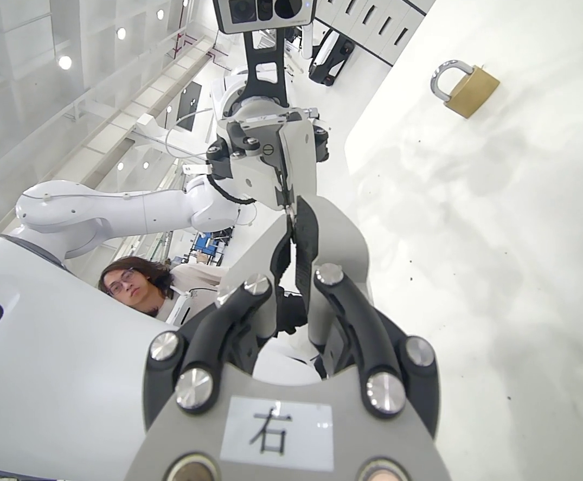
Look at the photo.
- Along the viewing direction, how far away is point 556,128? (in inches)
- 7.2 in
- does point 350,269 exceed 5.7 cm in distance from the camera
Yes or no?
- Yes
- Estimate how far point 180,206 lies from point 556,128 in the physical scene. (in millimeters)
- 507 mm
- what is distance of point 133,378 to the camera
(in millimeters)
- 339 mm
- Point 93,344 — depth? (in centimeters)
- 32.7 cm
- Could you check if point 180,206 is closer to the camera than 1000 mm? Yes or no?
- Yes
